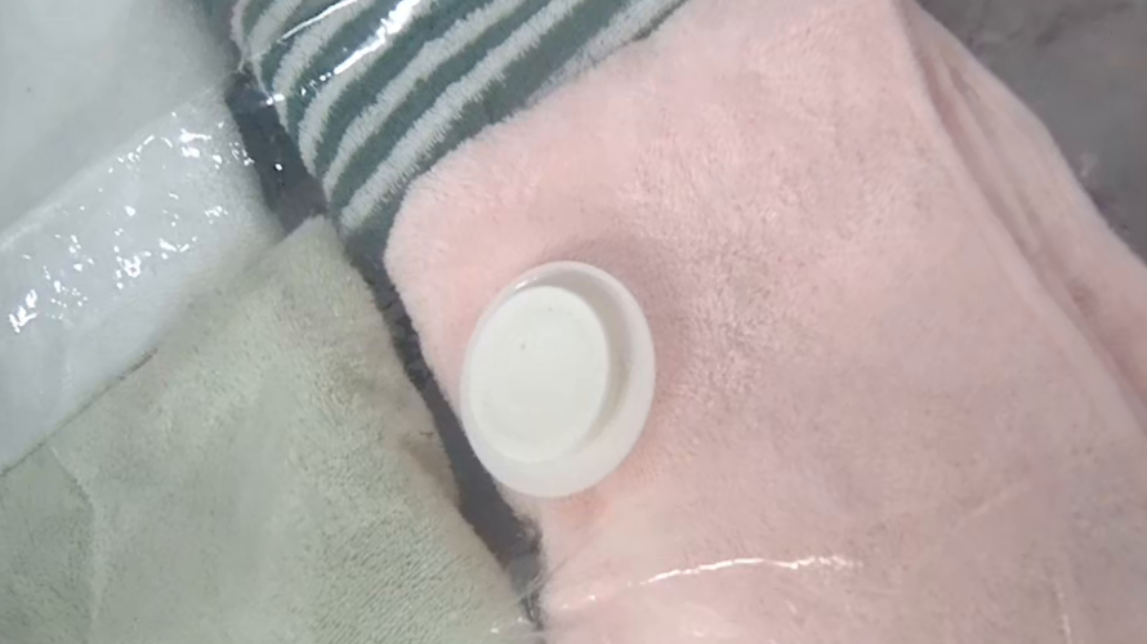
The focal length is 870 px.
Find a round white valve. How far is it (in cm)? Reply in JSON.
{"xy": [559, 381], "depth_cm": 16.9}
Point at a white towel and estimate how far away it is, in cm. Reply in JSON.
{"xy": [47, 187], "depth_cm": 28.3}
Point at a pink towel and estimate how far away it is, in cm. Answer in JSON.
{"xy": [824, 589], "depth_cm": 16.8}
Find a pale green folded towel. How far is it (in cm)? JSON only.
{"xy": [249, 560], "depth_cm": 24.0}
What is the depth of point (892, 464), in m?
0.165
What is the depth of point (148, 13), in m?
0.272
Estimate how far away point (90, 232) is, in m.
0.274
